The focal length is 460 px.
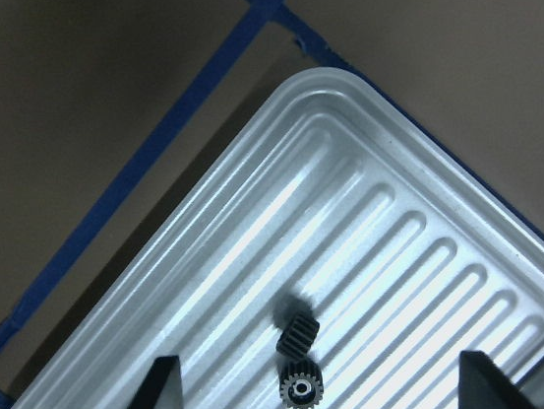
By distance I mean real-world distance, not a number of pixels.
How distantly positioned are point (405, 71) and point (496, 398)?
0.464 ft

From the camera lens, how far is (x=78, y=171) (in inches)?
8.64

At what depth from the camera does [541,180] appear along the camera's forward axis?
21.1cm

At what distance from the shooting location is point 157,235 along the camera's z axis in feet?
0.689

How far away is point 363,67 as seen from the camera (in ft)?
0.677

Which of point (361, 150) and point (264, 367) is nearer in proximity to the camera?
point (361, 150)

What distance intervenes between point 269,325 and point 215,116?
4.11 inches

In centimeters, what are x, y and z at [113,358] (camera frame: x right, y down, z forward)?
(-7.9, 7.7, 23.2)

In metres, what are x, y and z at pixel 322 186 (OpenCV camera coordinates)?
(0.024, -0.008, 0.214)

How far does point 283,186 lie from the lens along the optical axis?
21.5 cm

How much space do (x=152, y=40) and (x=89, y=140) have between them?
55mm

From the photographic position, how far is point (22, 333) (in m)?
0.234

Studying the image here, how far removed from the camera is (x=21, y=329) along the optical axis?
0.768 ft

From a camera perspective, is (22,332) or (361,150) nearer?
(361,150)

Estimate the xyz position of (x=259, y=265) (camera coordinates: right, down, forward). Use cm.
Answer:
(-0.6, 2.9, 22.2)

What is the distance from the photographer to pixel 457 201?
0.694ft

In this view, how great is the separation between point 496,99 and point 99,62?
0.182 meters

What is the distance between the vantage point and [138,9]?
206 mm

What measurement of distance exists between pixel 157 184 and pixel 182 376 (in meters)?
0.098

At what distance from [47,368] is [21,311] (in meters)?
0.032

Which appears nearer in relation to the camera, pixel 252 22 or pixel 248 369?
pixel 252 22
